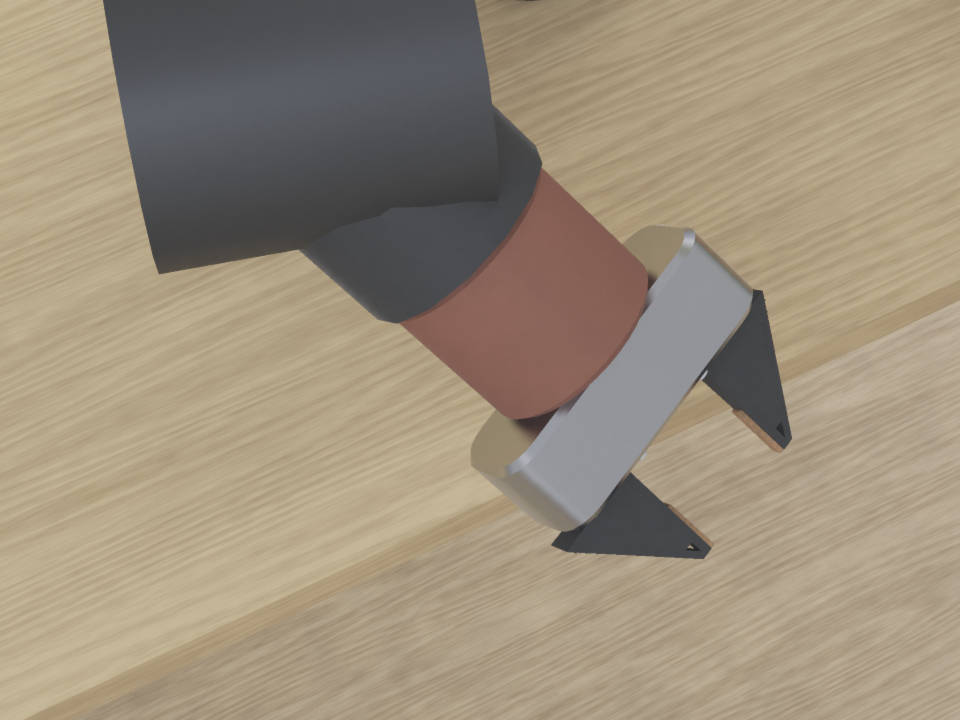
- Is point (444, 2) in excess of 91 cm from the lens?
- No
- What's the depth to point (245, 50) (cm)?
- The distance between the lens and point (245, 50) is 63.9 cm.
- If I'm looking through this camera, how far away is point (564, 70) (cm)?
- In camera coordinates, point (564, 70) has a depth of 96.3 cm.
- How far is point (719, 369) to point (653, 553) (cm)?
- Point (719, 369) and point (653, 553) are 6.6 cm apart.
- Report the depth value at point (653, 553). [cm]
- The camera sees point (653, 553) at a depth of 75.1 cm.
- Under 33 cm from the camera, point (700, 323)?
- No
- What is the true 3D distance from point (245, 50) to point (564, 70) (cm)?
- distance from point (245, 50) to point (564, 70) is roughly 34.2 cm
- How far would I have to move to get from point (583, 471) to point (444, 2) in a straight line (cm)?
- Straight-line distance, point (583, 471) to point (444, 2): 16.3 cm.
